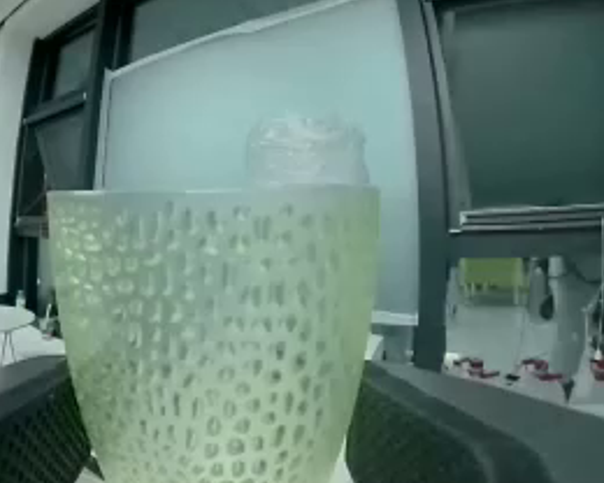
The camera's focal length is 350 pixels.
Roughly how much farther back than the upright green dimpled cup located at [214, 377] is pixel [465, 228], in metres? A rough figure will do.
1.0m.
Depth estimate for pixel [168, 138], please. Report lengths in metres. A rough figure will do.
1.5m.
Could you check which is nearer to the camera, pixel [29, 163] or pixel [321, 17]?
Pixel [321, 17].
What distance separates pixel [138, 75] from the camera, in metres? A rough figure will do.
1.6m.
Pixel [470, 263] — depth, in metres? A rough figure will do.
1.2m.
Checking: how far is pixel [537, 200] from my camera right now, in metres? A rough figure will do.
1.1m.
